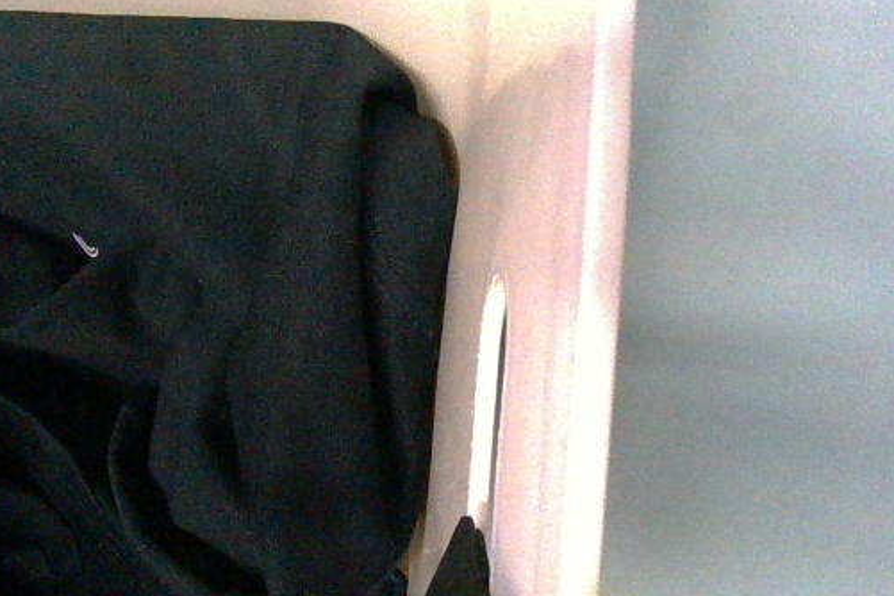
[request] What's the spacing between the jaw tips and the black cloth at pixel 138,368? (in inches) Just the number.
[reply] 6.1
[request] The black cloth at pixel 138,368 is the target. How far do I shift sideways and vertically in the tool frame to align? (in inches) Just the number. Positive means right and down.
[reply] (-3.7, 1.6)
